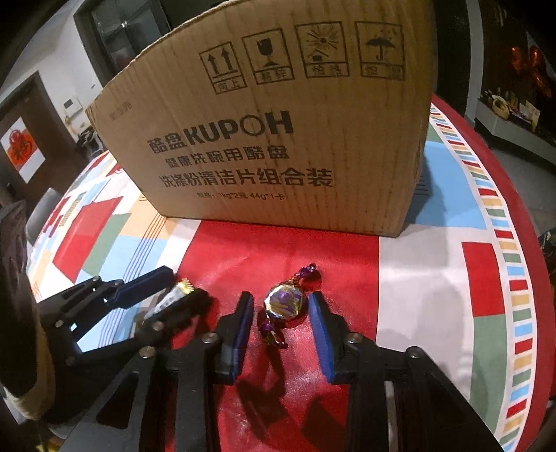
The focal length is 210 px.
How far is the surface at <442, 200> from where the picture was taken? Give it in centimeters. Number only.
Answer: 14.6
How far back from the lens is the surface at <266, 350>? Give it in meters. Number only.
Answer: 0.117
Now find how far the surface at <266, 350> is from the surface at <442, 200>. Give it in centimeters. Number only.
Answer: 18.3
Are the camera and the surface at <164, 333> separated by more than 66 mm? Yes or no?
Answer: yes
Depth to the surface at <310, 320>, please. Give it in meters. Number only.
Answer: 0.115
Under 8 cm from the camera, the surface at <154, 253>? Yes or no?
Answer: no
